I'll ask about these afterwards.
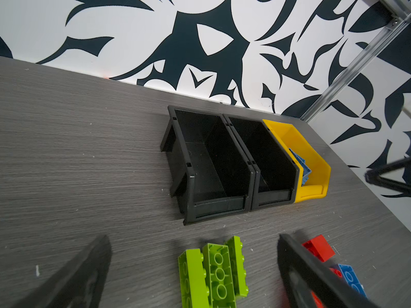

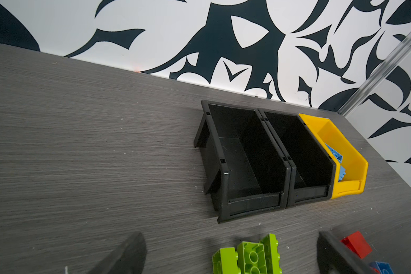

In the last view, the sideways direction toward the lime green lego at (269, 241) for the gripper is right.
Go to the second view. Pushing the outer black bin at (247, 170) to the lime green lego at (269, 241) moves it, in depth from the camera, closer
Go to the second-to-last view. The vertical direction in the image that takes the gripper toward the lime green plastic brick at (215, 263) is down.
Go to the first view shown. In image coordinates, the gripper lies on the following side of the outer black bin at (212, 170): left.
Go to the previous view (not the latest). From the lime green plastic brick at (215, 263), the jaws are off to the left as seen in the photo.
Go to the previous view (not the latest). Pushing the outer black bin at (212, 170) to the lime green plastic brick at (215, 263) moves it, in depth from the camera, closer
